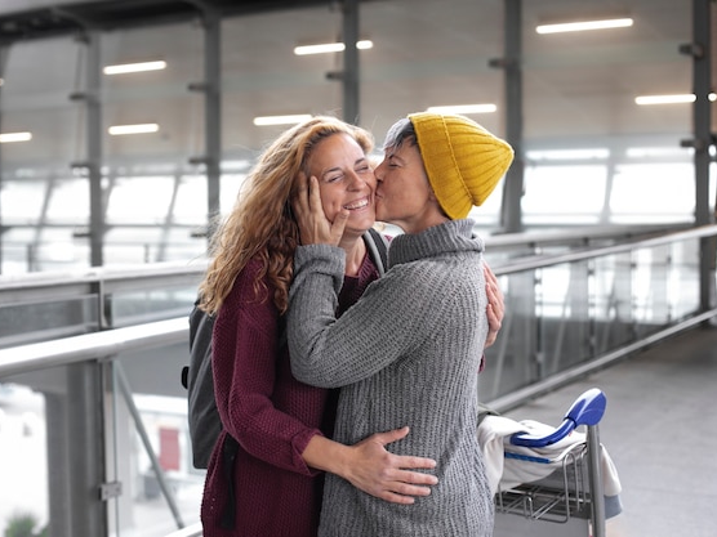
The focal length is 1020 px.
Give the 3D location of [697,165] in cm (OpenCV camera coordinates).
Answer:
(337, -103, 1025)

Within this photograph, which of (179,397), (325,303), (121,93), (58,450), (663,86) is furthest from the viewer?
(121,93)

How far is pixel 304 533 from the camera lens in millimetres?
1637

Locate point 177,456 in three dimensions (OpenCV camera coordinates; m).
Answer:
(-0.73, 0.76, 4.09)

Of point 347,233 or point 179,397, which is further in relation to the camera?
point 179,397

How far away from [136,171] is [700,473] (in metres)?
9.35

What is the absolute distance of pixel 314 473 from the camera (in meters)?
1.57

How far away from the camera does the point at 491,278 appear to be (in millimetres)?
1861

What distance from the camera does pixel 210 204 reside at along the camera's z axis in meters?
12.0

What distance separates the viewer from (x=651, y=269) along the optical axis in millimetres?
8946

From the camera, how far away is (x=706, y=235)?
998cm

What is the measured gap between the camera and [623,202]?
410 inches

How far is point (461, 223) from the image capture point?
1.61 metres

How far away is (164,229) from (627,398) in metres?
7.32

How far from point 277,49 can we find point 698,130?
187 inches

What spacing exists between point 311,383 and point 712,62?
399 inches

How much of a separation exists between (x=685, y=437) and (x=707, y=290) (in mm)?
5465

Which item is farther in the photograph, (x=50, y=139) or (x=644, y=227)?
(x=50, y=139)

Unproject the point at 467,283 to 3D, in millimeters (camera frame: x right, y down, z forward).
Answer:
(166, 24, 1562)

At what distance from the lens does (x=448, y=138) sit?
5.17 ft

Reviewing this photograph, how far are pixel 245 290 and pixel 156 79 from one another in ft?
37.3

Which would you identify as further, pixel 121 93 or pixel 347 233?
pixel 121 93

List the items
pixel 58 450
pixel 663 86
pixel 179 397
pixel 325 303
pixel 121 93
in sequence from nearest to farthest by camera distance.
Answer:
1. pixel 325 303
2. pixel 58 450
3. pixel 179 397
4. pixel 663 86
5. pixel 121 93
